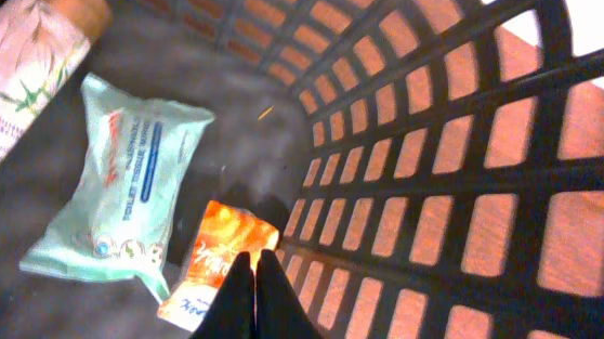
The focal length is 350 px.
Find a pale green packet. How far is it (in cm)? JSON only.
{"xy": [102, 243], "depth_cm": 19.1}
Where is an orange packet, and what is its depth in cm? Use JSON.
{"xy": [234, 232], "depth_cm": 22.3}
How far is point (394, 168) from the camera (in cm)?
16.4
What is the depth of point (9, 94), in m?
0.187
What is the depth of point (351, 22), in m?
0.185
